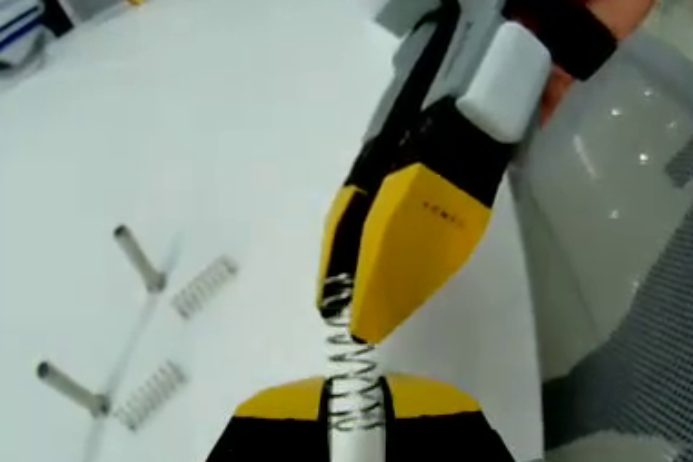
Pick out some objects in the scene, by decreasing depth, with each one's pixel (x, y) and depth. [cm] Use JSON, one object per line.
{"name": "metal pin", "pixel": [155, 281], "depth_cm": 23.7}
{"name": "metal pin", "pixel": [97, 404], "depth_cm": 16.8}

